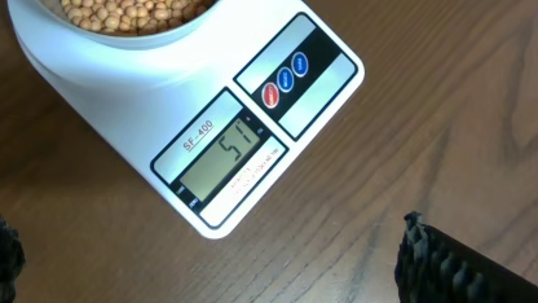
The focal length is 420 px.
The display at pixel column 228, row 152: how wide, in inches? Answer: roughly 0.8 in
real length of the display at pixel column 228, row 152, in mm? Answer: roughly 51 mm
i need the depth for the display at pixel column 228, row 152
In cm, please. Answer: roughly 25.3 cm
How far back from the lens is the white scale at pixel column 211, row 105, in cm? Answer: roughly 25.7 cm
